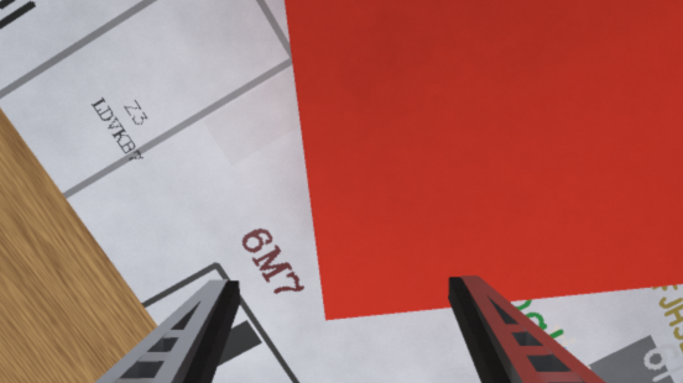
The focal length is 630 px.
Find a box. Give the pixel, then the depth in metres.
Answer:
(516,130), 0.235 metres

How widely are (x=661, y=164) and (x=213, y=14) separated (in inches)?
8.48

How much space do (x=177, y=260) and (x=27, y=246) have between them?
2.607 feet

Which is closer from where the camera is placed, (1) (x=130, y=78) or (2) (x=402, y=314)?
(1) (x=130, y=78)

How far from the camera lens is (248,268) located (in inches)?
13.73

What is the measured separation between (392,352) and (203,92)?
0.181 meters

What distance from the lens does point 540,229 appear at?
0.245 meters

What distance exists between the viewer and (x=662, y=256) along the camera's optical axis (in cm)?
24.8

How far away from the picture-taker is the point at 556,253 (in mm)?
248

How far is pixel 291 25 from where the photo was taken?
0.737 ft

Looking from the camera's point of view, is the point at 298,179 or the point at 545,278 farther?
the point at 298,179

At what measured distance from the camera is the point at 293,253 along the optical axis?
347 millimetres

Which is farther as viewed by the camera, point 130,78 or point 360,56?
point 130,78

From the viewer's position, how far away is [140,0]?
31.2cm

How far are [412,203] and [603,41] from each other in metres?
0.091

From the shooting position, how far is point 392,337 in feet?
1.181

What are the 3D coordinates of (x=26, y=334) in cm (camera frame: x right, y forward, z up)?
(-53.3, 106.1, -24.2)

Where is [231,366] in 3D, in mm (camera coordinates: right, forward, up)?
(-64, 365, -102)
